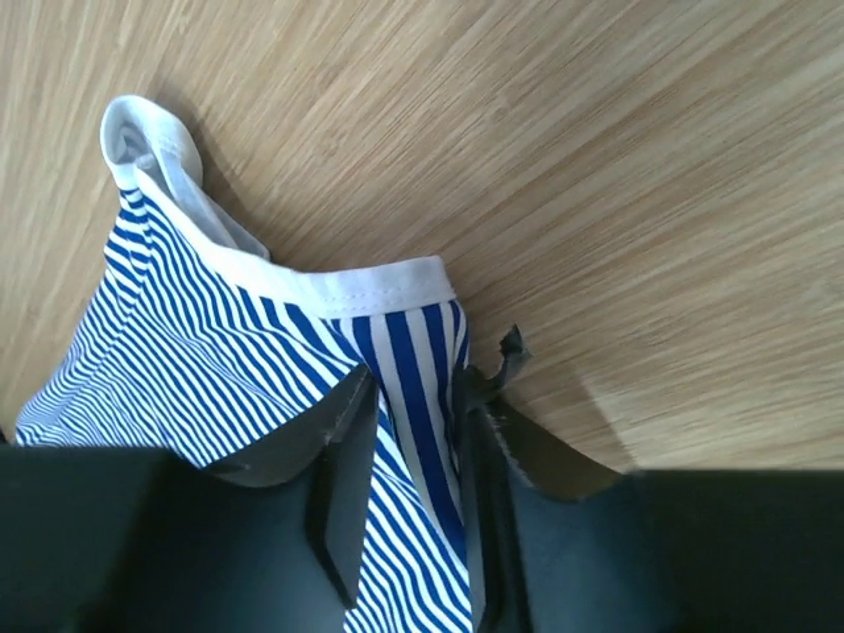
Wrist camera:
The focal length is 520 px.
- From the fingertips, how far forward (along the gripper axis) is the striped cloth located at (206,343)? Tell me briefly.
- Still 49mm.
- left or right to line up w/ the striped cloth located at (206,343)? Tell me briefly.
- Left for the striped cloth located at (206,343).
